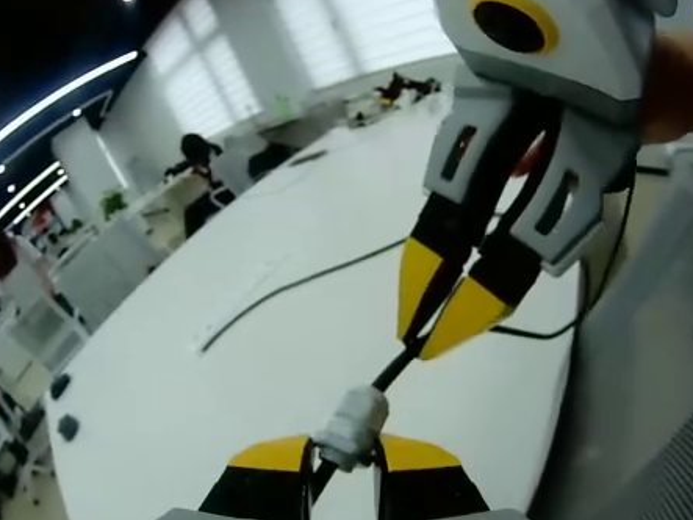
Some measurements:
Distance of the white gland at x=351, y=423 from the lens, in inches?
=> 4.2 inches
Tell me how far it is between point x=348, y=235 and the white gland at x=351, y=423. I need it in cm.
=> 57.8 centimetres
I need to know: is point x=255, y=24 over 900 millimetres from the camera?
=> yes
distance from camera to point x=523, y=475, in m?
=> 0.219 metres
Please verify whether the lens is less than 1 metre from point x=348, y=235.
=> yes
